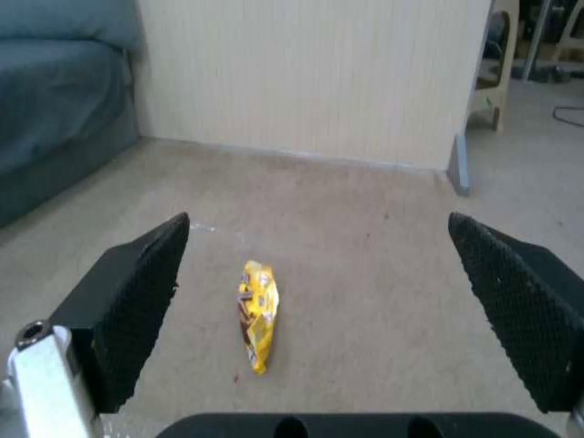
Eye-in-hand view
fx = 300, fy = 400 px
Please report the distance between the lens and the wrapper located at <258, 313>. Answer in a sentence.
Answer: Looking through the camera, the wrapper located at <258, 313> is about 55.4 cm away.
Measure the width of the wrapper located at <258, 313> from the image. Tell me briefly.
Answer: In reality, the wrapper located at <258, 313> is 6.7 cm wide.
